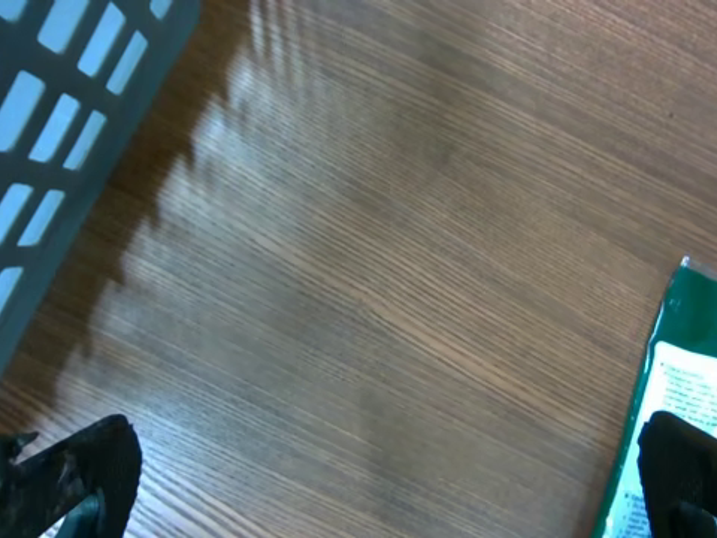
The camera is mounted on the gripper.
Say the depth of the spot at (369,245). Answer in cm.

That's 25.3 cm.

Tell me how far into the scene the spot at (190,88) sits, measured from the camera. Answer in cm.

That's 25.9 cm.

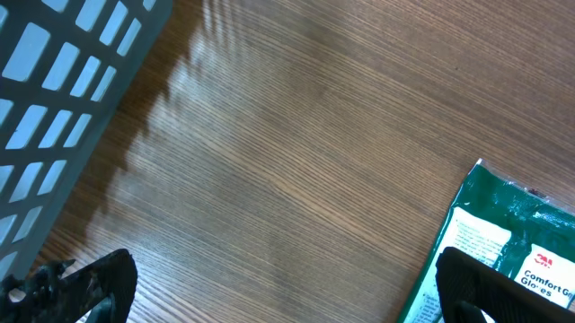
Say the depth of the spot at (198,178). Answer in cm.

That's 25.2 cm.

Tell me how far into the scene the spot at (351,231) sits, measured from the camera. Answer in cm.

That's 25.4 cm.

